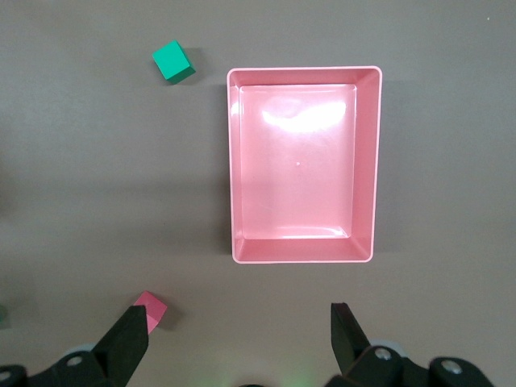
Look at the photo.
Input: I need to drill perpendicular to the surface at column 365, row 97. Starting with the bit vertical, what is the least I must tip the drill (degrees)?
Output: 83°
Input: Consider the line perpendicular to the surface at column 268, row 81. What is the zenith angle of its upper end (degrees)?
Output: 81°
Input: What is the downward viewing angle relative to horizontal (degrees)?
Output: 79°
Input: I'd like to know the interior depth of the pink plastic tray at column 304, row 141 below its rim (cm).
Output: 8.9 cm
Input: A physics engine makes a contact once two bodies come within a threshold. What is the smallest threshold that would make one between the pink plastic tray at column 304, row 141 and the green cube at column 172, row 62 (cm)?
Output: 7.2 cm
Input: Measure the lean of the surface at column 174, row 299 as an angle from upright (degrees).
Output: 90°
